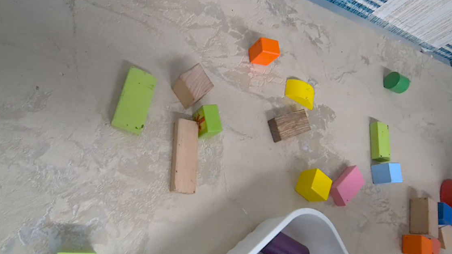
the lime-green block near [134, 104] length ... 6.1 centimeters
